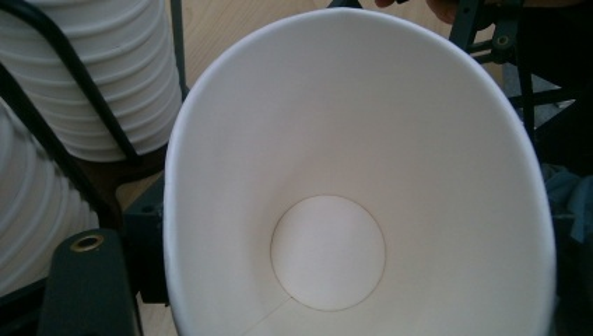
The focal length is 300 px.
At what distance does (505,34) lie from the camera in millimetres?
168

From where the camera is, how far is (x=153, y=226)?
0.227 ft

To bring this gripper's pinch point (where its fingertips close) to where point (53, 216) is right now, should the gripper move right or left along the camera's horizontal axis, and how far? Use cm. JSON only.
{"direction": "left", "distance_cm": 11.7}

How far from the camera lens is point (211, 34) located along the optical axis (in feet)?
0.980

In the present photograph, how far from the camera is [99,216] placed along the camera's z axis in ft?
0.593

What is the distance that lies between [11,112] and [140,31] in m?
0.064

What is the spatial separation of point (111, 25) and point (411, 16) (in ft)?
1.203

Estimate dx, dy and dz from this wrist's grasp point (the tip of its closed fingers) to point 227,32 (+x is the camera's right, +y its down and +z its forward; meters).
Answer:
(-0.079, -0.138, 0.192)

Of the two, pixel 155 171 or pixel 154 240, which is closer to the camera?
pixel 154 240

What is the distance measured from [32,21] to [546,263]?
167 mm

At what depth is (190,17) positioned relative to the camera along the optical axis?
305mm

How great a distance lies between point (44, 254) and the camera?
132 mm

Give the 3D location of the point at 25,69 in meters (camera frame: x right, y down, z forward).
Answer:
(-0.119, -0.044, 0.133)

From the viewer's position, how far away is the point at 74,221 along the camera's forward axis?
150 mm

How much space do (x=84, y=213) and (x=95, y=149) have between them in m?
0.045

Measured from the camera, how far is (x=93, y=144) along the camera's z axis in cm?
18.3

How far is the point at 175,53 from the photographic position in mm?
201

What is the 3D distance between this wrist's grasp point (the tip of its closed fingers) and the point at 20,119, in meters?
0.114

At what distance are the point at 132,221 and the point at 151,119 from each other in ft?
0.449

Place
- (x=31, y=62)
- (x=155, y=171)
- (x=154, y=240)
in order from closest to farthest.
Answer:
(x=154, y=240)
(x=31, y=62)
(x=155, y=171)

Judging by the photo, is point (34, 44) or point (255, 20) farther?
point (255, 20)

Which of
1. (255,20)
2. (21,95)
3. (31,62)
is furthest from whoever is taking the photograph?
(255,20)

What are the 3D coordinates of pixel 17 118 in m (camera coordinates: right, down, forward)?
(-0.104, -0.019, 0.112)

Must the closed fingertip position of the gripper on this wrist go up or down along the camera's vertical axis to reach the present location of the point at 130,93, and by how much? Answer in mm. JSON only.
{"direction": "up", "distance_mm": 42}

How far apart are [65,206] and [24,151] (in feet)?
0.115

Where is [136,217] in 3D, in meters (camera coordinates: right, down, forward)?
(-0.036, 0.011, 0.068)

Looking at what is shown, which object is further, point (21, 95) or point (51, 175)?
point (51, 175)
